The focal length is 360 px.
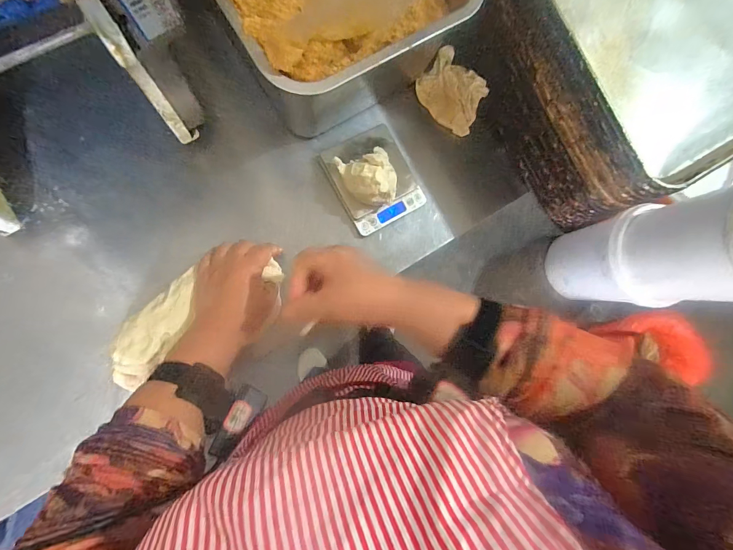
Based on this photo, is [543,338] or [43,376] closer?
[543,338]

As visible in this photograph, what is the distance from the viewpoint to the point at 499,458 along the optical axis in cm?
19.4

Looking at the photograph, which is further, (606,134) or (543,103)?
(543,103)

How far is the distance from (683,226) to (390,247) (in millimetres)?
830

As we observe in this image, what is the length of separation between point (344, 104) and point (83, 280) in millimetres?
395

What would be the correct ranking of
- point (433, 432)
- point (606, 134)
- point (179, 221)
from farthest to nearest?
1. point (179, 221)
2. point (606, 134)
3. point (433, 432)

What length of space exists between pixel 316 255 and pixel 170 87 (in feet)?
0.822

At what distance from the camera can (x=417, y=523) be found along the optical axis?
178 mm

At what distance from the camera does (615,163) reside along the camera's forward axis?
0.377 m

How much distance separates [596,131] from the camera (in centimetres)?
37.6

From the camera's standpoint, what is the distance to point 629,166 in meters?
0.366

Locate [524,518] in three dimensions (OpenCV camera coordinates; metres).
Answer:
(0.073, 0.112, 0.166)

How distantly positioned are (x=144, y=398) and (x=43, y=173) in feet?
1.065

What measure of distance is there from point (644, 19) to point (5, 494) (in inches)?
35.63

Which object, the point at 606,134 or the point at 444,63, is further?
the point at 444,63

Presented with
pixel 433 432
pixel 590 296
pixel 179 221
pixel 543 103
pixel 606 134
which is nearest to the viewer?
pixel 433 432

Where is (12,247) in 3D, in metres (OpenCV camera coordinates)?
(-0.416, -0.033, 0.423)

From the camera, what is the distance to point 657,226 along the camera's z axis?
3.077 feet

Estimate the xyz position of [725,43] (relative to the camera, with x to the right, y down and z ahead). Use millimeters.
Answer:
(411, -264, 411)

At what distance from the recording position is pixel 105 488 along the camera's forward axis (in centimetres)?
25.7

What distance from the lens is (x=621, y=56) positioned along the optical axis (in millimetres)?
391

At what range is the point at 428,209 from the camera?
50.1 cm

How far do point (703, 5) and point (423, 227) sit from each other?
1.314 feet
